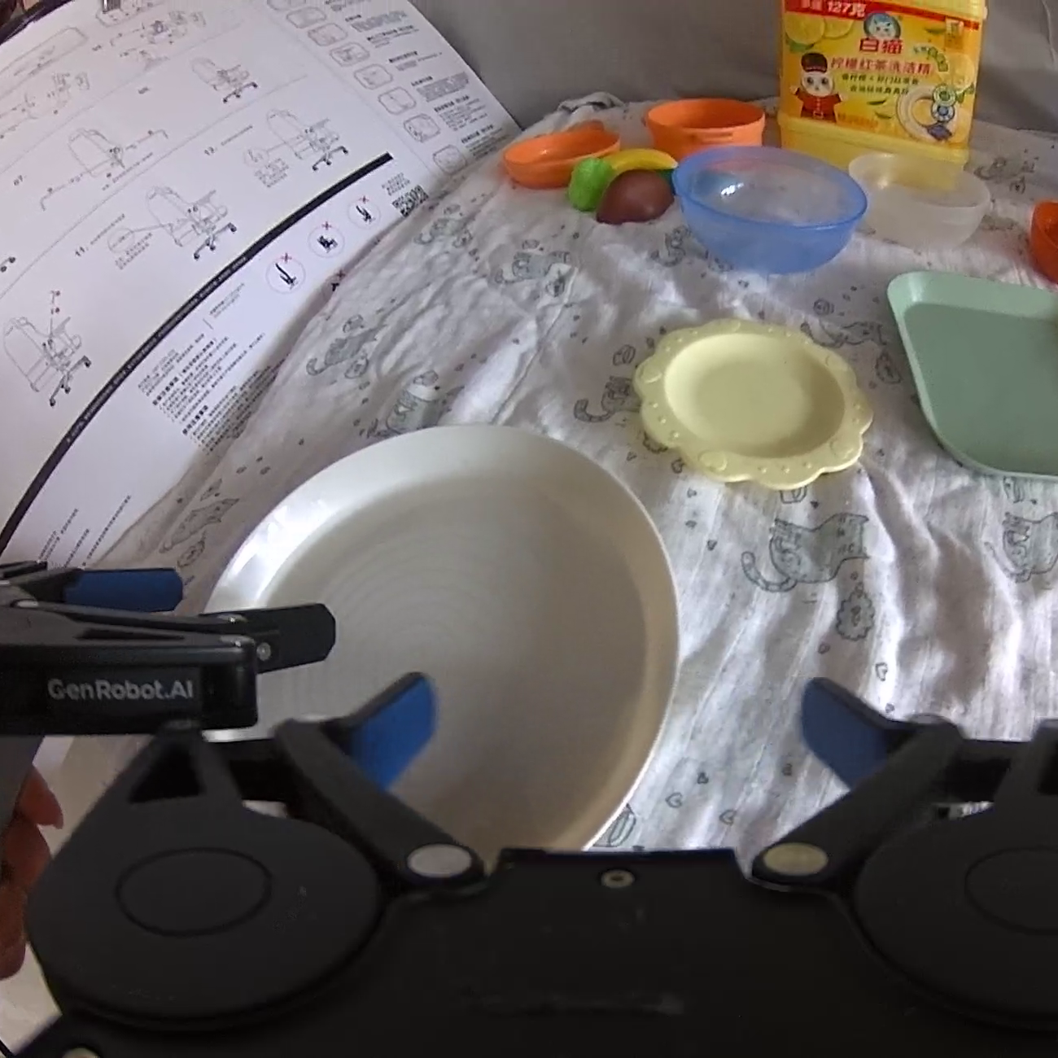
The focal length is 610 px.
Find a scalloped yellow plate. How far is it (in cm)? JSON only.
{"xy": [753, 402], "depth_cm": 24.6}
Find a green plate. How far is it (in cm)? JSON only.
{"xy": [1029, 387], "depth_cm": 23.8}
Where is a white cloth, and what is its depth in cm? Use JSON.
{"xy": [992, 604], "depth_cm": 18.1}
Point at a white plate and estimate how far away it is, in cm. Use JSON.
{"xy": [486, 560], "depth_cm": 21.7}
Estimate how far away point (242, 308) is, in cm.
35.6
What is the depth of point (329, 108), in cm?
40.5
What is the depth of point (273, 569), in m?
0.224
